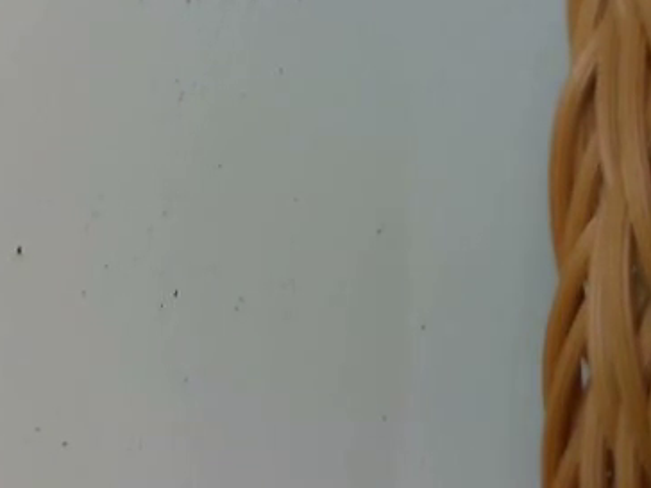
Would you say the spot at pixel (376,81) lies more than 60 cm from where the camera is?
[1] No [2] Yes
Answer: [1] No
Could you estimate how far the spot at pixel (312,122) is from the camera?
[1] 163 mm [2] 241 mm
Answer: [2] 241 mm
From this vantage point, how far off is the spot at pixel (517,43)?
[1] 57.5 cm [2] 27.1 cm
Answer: [2] 27.1 cm
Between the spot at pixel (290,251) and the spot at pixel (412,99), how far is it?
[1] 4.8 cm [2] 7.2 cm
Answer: [1] 4.8 cm
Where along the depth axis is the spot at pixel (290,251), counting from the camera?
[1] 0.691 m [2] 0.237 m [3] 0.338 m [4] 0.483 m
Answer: [2] 0.237 m
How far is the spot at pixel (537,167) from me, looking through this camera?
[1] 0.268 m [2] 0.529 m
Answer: [1] 0.268 m
